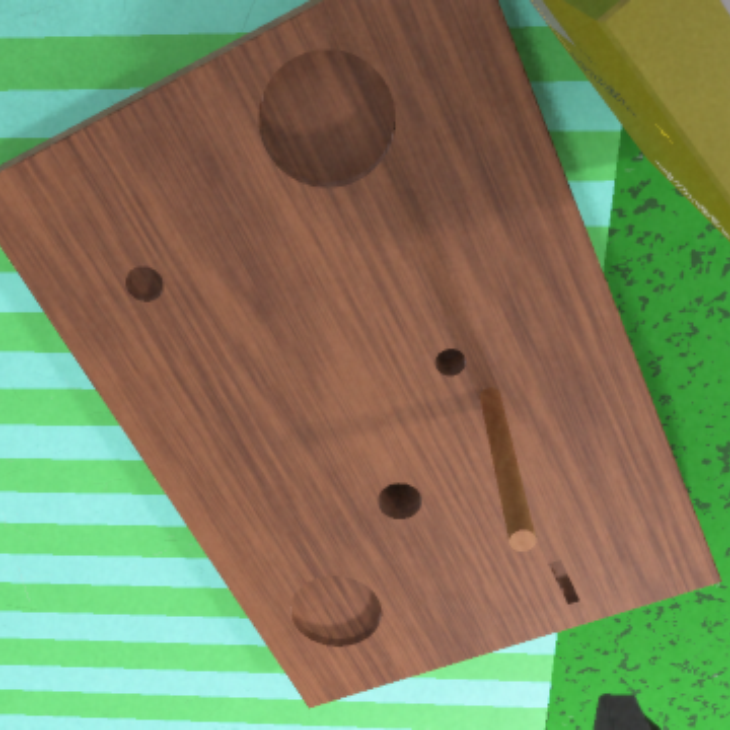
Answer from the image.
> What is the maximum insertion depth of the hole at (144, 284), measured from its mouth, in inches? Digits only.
0.2
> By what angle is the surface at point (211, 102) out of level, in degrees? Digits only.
0
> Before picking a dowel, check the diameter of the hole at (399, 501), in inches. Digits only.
0.5
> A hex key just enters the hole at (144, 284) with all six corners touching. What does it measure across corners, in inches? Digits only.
0.4
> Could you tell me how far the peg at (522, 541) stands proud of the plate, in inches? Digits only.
2.6
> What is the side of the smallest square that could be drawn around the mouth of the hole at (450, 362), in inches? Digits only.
0.3
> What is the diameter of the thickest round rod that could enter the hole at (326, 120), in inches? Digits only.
1.4
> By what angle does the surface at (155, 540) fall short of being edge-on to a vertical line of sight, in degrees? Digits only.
90
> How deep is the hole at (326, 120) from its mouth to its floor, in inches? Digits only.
0.2
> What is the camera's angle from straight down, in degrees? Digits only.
27
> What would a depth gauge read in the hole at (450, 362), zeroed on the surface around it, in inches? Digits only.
0.4
